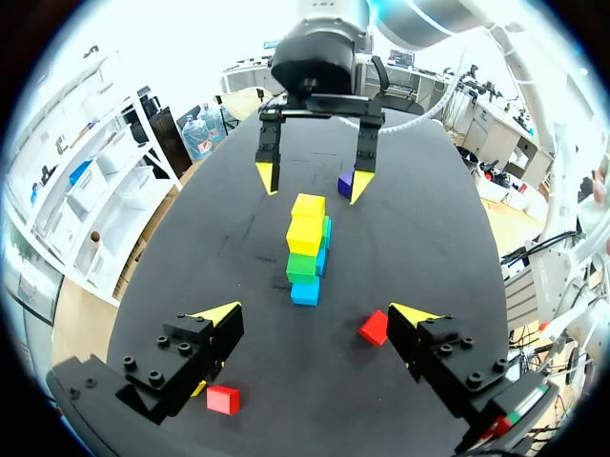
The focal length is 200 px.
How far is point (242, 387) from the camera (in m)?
0.181
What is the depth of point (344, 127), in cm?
50.1
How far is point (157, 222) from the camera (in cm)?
130.5
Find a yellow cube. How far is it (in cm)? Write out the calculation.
Pixel: (303, 237)
Opposite edges: (302, 254), (305, 217)
Apparent size = √((305 − 302)² + (254 − 217)²) = 37 px
Physical size ≈ 3.9 cm
Distance from the camera = focal length × physical size / apparent size = 200 × 3.9 / 37 = 21.1 cm
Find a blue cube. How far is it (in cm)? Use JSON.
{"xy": [303, 294], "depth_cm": 22.1}
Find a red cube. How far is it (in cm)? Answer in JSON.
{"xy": [374, 328], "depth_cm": 19.6}
